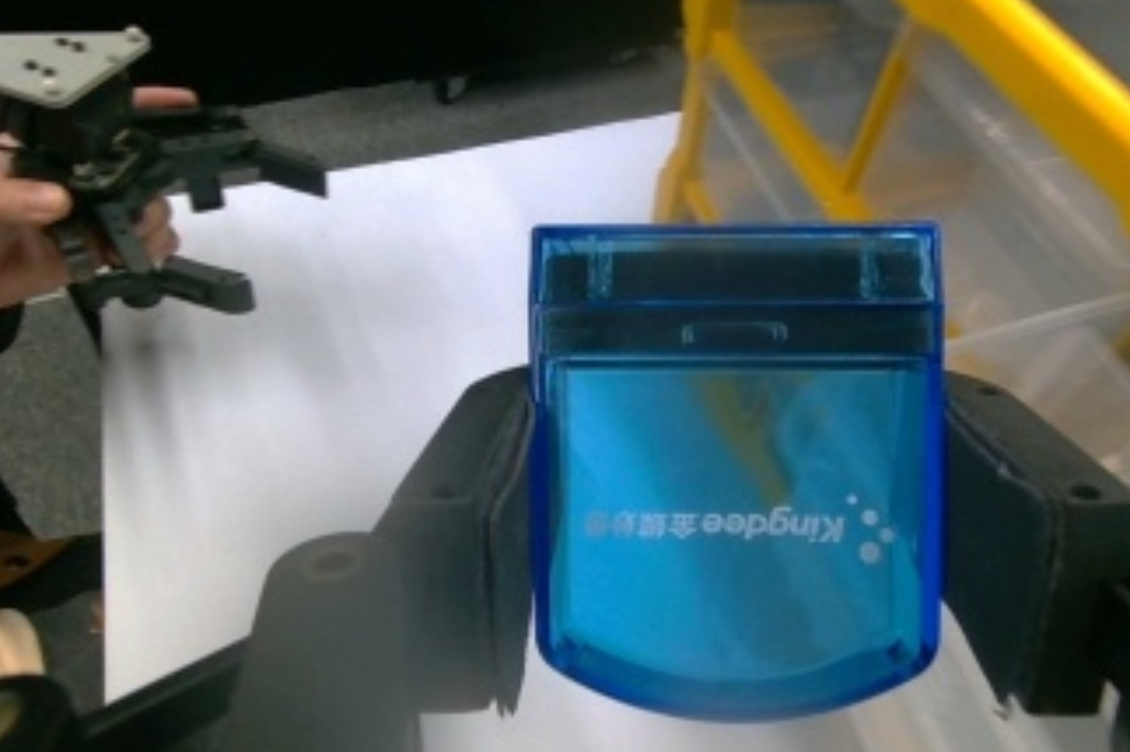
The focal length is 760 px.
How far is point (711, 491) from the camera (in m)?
0.084
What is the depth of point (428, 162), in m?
0.602
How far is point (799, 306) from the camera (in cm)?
8.5
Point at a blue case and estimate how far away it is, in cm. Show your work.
Position in the image: (739, 341)
Endpoints: (738, 229), (738, 718)
Span in the image = 718 − 229 = 489 px
Real span ≈ 5.4 cm
Depth = focal length × real span / span in the image = 760 × 5.4 / 489 = 8.4 cm
